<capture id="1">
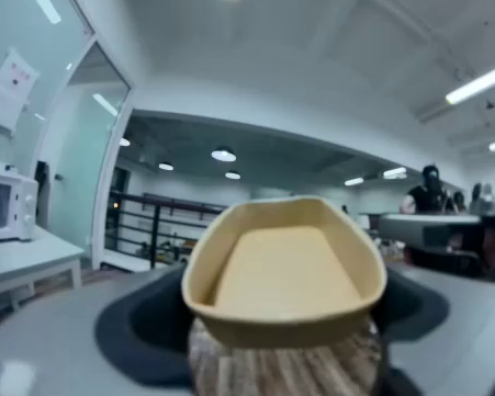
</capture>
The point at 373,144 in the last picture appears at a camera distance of 7.1ft.
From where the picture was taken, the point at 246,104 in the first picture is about 6.8ft away.
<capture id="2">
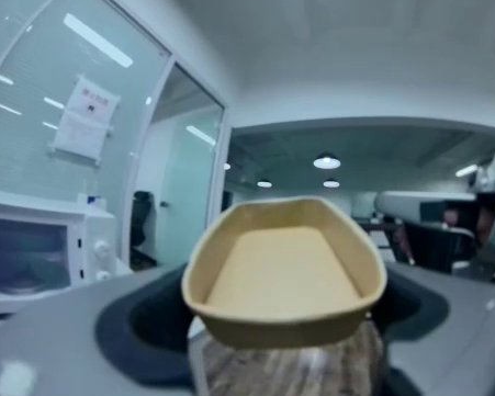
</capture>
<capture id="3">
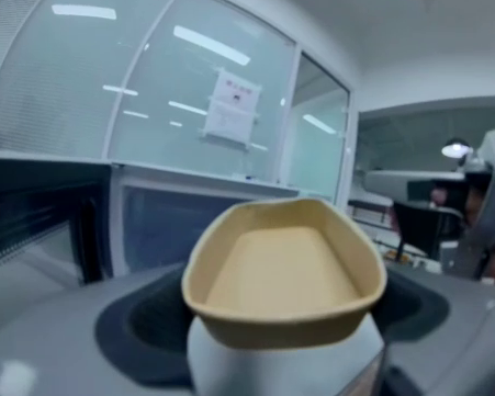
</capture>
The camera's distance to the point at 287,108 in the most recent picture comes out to 3.9ft.
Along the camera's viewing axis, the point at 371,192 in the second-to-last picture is 16.2ft out.
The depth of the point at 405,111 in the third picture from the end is 7.4ft.
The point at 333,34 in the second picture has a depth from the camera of 5.2ft.
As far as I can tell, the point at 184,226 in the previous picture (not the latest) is 6.4ft from the camera.
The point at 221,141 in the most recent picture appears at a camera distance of 3.5ft.
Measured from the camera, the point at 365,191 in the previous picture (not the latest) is 16.5ft away.
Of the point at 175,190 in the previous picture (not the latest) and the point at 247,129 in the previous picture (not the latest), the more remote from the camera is the point at 247,129 in the previous picture (not the latest).
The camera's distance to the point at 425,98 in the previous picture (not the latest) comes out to 3.3ft.
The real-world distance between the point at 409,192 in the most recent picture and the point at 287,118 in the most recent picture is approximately 4.2ft.
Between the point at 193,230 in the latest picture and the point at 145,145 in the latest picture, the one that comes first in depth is the point at 193,230 in the latest picture.
